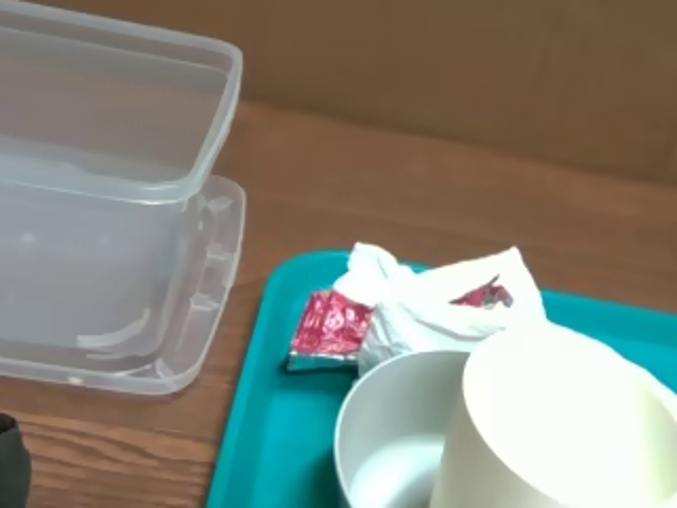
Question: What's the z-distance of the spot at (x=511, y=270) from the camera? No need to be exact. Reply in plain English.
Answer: Looks like 40 cm.

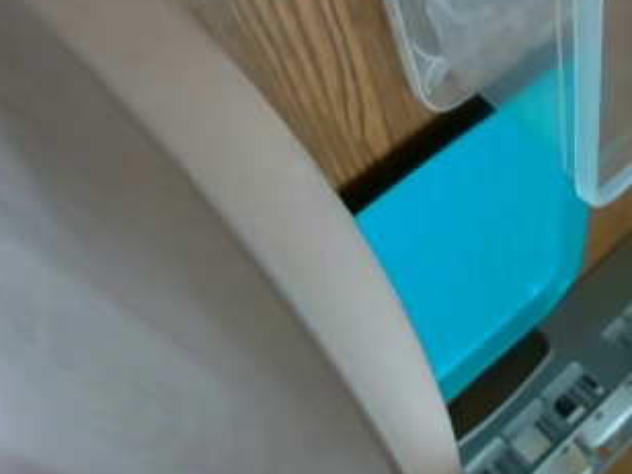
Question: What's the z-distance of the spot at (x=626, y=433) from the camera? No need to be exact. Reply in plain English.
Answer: Looks like 91 cm.

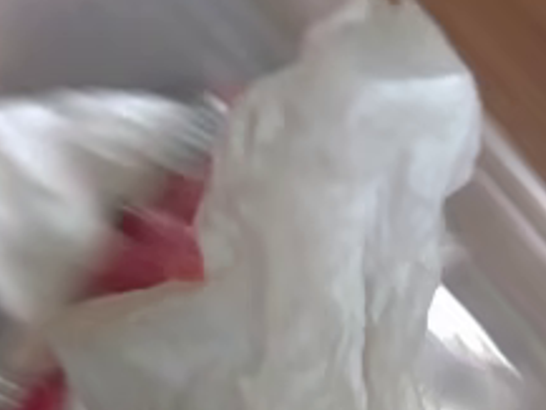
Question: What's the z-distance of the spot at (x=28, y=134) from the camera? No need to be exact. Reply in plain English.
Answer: Looks like 29 cm.

